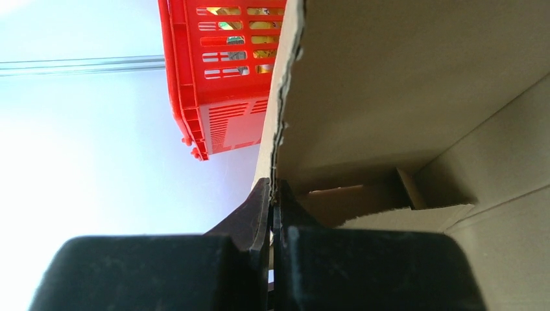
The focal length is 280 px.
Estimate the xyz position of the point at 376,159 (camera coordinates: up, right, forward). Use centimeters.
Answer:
(-0.4, 8.5, 22.6)

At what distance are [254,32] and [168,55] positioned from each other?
0.287ft

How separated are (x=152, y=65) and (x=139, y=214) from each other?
0.42 m

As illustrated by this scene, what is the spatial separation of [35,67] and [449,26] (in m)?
0.96

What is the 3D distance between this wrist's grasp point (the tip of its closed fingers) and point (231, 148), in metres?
0.48

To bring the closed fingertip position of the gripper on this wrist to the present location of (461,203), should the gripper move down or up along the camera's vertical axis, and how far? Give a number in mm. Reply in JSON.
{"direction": "down", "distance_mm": 27}

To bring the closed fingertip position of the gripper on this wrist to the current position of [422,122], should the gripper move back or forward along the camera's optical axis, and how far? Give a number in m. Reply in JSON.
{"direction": "forward", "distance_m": 0.043}

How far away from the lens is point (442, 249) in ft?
0.11

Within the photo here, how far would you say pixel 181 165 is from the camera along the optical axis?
77.2cm

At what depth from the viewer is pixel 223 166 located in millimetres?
791

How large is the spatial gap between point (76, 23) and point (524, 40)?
0.80 meters

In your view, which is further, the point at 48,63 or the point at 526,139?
the point at 48,63

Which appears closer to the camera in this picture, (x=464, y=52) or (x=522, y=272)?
(x=464, y=52)

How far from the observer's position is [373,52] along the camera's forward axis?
12.5cm

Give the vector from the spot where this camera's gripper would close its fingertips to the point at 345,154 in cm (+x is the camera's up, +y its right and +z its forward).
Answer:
(1.7, 5.9, 5.4)

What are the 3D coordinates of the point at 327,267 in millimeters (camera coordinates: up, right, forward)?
(-13, 6, 32)

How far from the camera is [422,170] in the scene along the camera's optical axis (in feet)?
0.90

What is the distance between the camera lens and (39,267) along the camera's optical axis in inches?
26.14

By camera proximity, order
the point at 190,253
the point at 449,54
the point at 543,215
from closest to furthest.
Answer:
1. the point at 190,253
2. the point at 449,54
3. the point at 543,215

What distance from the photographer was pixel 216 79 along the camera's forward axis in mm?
260

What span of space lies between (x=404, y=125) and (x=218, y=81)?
0.541 feet

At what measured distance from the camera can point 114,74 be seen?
30.95 inches

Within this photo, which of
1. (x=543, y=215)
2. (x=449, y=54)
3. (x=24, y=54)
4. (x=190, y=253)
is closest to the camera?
(x=190, y=253)

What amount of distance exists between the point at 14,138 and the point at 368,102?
90.5cm

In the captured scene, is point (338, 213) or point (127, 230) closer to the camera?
point (338, 213)

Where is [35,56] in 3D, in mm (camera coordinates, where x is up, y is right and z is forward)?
(254, -618, 719)

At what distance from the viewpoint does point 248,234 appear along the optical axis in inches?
3.02
